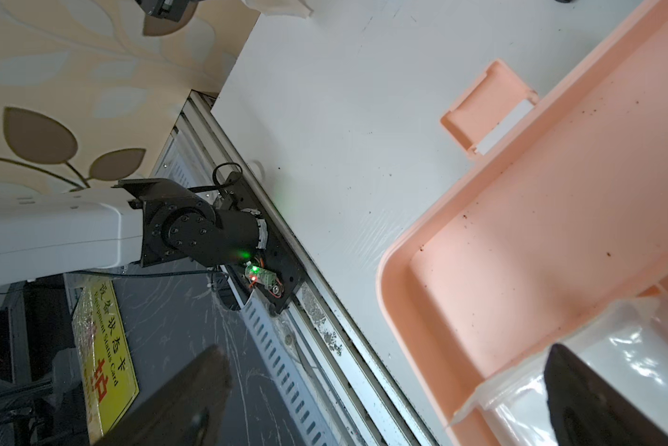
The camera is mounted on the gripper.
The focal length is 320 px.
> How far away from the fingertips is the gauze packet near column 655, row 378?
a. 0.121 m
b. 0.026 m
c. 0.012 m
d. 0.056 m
a
